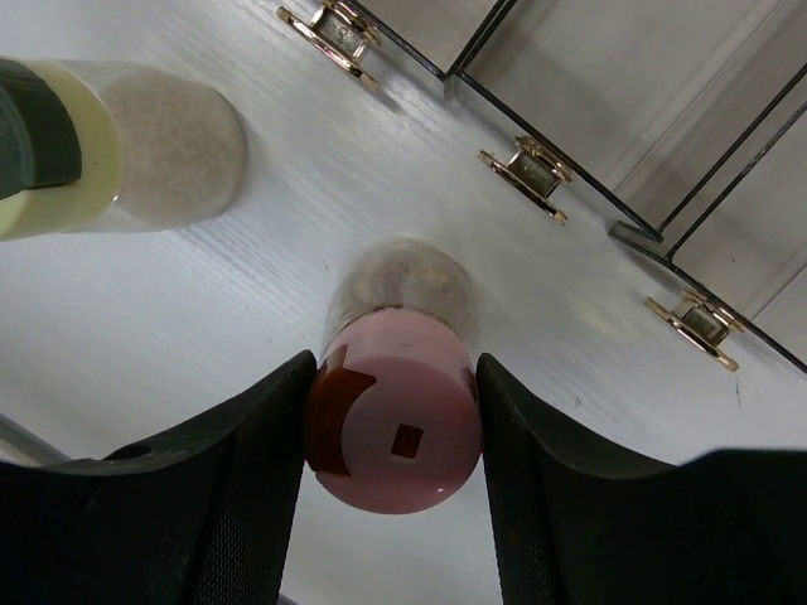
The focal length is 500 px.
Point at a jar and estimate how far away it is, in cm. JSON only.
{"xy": [114, 145], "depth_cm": 13.7}
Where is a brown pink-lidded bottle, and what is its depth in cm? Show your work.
Location: (394, 425)
Edges: (319, 376), (473, 376)
Size in the image = 473 - 319 = 154 px
Actual size ~ 3.8 cm
Depth = focal length * actual size / size in the image = 500 * 3.8 / 154 = 12.3 cm
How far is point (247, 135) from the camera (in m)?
0.21
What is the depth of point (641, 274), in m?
0.22
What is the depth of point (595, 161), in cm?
20.4
